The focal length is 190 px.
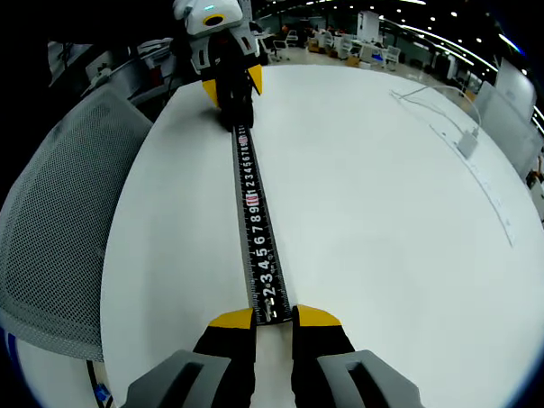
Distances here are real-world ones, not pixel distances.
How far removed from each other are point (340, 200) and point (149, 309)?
0.665 feet

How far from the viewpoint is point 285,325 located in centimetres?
11.4

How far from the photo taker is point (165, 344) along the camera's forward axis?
0.10 metres

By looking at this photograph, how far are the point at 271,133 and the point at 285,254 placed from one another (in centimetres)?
16.3

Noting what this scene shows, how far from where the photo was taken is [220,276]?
13.9cm

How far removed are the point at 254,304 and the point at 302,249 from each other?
2.36 inches

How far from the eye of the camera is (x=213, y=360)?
0.05 metres

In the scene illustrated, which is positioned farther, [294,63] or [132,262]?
[294,63]

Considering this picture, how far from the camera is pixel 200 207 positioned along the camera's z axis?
0.18 metres

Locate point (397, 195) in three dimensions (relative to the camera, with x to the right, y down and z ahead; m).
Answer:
(0.137, -0.010, 0.176)

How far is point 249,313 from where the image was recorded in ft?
0.29

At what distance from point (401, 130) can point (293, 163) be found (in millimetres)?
219

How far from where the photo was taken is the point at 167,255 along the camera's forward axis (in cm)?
14.9

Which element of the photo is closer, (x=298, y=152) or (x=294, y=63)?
(x=298, y=152)

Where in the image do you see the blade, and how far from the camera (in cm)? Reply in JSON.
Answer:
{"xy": [254, 210], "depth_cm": 16.3}

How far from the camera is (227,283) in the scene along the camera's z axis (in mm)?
135

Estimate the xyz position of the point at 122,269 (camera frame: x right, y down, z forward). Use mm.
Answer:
(-150, 64, 140)
